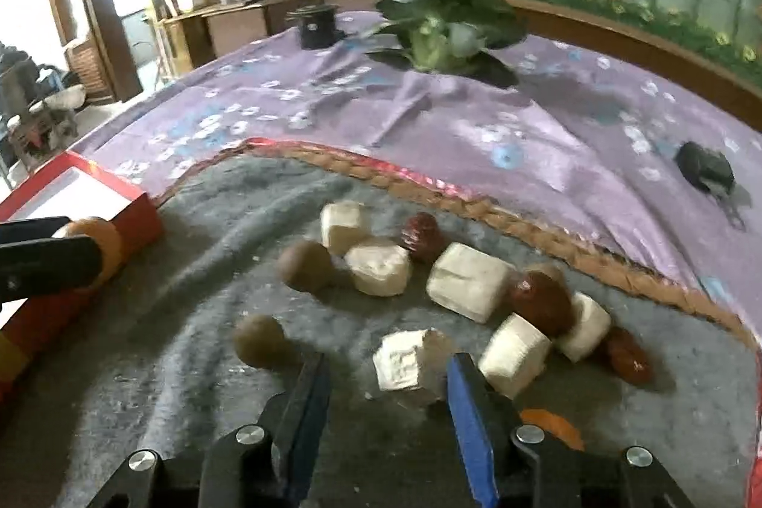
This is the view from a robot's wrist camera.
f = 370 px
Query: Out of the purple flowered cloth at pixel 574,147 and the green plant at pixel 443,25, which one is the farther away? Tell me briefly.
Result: Farther: the green plant
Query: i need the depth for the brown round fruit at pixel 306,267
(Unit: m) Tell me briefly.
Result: I'd estimate 0.158 m.
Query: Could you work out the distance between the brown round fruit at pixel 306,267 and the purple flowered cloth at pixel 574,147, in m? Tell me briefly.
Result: Roughly 0.194 m.
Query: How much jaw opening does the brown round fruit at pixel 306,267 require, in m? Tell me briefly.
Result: Approximately 0.024 m.
